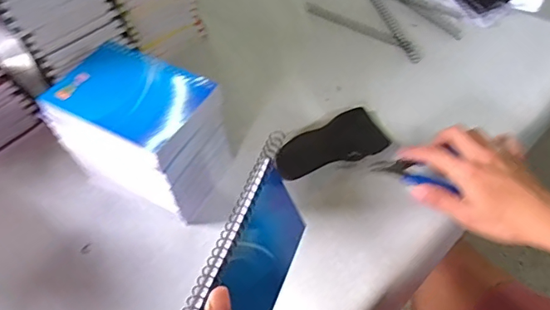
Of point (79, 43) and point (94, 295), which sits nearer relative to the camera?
point (94, 295)

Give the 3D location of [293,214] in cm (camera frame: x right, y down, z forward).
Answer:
(1.7, 4.5, 36.9)

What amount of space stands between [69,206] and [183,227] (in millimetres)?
118

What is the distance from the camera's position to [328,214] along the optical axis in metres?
0.451

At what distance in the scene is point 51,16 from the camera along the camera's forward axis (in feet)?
1.529

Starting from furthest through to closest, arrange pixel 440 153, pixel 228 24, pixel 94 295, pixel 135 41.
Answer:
pixel 228 24
pixel 135 41
pixel 94 295
pixel 440 153

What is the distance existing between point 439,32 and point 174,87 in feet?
1.125

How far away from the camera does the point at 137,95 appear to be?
40.4 centimetres

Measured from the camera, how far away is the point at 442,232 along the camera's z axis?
390 millimetres

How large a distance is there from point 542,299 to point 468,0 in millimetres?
386

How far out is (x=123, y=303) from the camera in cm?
43.9

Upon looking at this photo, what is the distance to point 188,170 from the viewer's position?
1.416 ft

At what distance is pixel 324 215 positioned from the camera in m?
0.451

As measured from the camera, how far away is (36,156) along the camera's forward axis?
0.531 m

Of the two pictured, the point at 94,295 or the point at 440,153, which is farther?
the point at 94,295

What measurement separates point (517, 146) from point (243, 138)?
28.0 cm

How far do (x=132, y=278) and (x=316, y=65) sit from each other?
0.299 m

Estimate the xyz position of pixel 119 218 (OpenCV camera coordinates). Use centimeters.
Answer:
(-14.7, 5.9, 48.2)

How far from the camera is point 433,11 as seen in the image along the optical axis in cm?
57.5

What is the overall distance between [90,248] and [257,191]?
0.747 ft

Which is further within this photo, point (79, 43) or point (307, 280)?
point (79, 43)

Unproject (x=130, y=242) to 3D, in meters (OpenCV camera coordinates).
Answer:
(-0.132, 0.080, 0.469)

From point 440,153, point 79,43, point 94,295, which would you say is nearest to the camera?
point 440,153
